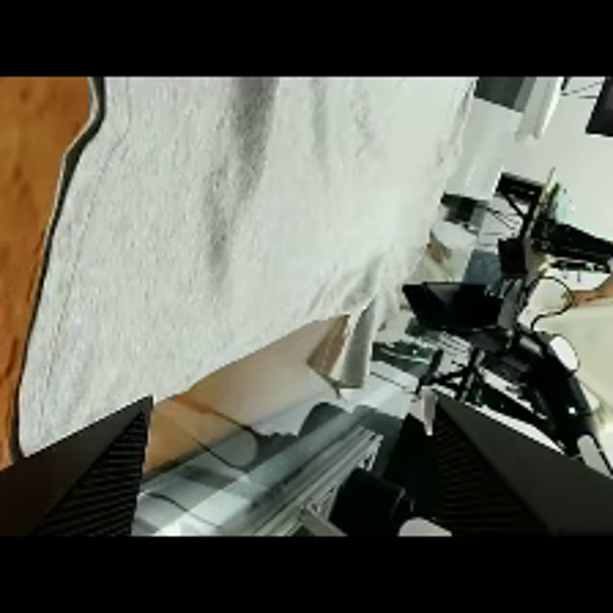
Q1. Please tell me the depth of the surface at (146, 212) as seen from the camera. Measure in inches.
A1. It's 11.8 inches away.

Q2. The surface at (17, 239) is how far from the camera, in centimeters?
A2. About 24.1 centimeters from the camera.

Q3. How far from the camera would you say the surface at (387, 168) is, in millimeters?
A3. It's about 590 millimeters away.

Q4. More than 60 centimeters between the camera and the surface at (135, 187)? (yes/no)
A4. No

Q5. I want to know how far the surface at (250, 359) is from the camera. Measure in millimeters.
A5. It's about 481 millimeters away.

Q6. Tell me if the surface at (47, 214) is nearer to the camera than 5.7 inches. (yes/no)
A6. No

